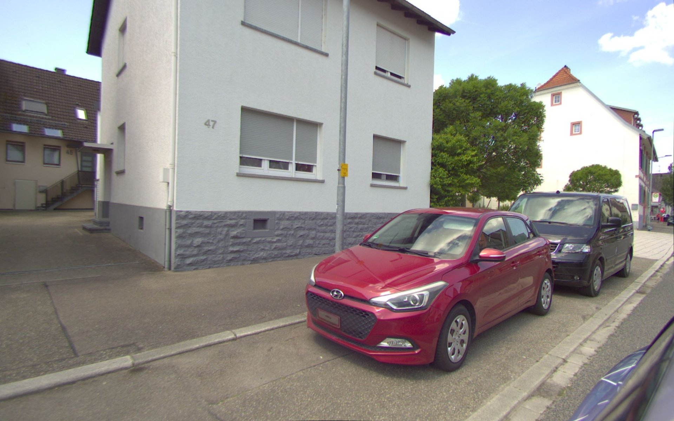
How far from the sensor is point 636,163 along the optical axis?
97.0 feet

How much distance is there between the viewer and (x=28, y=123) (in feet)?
70.2

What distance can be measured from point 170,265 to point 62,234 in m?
6.56

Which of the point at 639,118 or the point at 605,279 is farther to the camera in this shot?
the point at 639,118

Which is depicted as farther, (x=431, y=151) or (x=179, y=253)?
(x=431, y=151)

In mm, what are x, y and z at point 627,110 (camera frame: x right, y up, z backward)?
(27037, 8485, -31889)

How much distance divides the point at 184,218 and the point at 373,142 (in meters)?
5.47

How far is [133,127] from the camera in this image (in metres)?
9.08

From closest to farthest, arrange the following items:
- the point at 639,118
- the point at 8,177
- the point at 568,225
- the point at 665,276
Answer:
the point at 568,225 < the point at 665,276 < the point at 8,177 < the point at 639,118

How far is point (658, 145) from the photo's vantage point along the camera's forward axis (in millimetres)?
33619

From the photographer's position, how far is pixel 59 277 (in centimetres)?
570

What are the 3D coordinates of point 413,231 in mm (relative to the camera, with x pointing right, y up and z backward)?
(1252, -372, -5373)

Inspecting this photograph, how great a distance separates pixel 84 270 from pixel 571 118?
39.5m

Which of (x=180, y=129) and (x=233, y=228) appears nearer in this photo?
(x=180, y=129)

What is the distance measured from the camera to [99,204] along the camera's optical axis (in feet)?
41.7

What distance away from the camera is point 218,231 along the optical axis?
6.97m

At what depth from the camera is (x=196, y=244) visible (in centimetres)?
666

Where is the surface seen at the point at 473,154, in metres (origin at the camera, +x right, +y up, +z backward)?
(4.80, 1.69, -11.91)

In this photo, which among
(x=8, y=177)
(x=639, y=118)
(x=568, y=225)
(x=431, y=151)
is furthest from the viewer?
(x=639, y=118)

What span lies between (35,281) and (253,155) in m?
4.25

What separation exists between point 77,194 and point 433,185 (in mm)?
23871

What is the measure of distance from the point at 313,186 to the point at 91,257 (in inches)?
196

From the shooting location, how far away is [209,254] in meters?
6.87
